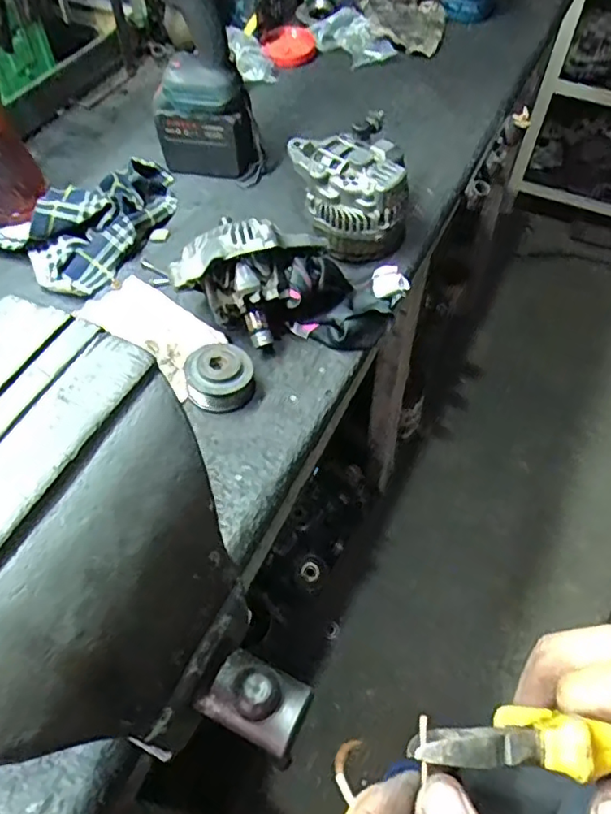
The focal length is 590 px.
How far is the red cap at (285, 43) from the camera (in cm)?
99.0
